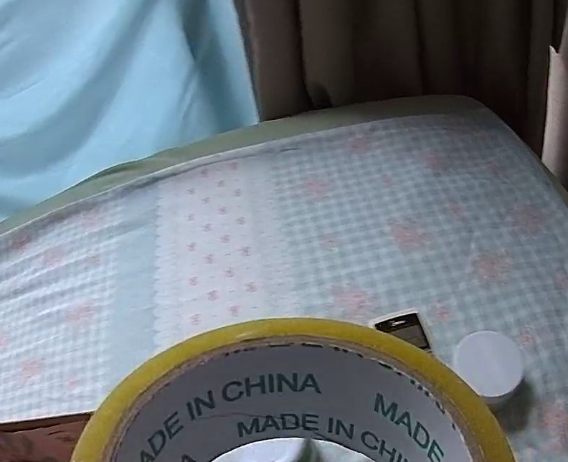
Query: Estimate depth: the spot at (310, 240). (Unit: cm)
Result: 54.7cm.
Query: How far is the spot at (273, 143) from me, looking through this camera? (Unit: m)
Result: 0.700m.
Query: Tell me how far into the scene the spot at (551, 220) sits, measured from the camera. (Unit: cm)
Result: 49.0cm.
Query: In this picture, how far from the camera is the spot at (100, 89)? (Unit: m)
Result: 0.889m.
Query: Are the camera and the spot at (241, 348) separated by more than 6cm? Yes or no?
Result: Yes.
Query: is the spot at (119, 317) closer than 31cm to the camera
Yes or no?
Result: No.
